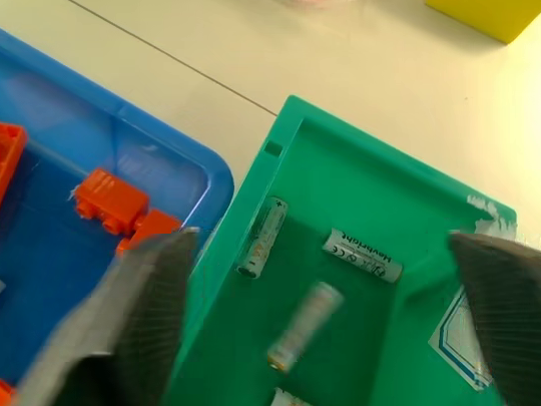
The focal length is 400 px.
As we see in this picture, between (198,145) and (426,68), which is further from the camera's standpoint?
(426,68)

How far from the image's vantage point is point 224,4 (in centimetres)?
33.7

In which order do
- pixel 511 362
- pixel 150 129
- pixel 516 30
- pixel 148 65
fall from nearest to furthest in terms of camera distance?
pixel 511 362 < pixel 150 129 < pixel 148 65 < pixel 516 30

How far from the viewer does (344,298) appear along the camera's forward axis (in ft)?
0.763

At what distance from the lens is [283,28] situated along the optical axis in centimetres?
34.0

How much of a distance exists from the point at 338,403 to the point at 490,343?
0.147 m

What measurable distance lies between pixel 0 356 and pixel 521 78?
0.482m

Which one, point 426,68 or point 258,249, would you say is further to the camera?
point 426,68

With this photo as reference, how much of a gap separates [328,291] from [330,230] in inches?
1.61

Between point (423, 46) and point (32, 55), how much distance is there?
332 mm

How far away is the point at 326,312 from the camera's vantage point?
21.5cm

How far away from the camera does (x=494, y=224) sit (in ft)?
0.594

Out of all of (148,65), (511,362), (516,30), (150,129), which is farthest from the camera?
(516,30)

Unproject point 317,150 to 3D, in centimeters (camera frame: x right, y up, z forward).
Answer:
(2.3, 2.5, 19.4)

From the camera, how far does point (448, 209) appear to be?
7.47 inches

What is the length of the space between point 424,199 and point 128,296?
0.532 ft

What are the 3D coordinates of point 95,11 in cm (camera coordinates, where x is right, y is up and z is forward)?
(-13.0, 14.3, 29.4)

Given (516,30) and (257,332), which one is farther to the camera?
(516,30)

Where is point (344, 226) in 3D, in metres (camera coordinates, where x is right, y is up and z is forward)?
(0.044, -0.014, 0.238)

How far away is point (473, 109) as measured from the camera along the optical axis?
1.178ft

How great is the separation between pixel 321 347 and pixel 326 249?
57 millimetres

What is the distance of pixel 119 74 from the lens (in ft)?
0.889

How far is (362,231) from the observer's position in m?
0.234
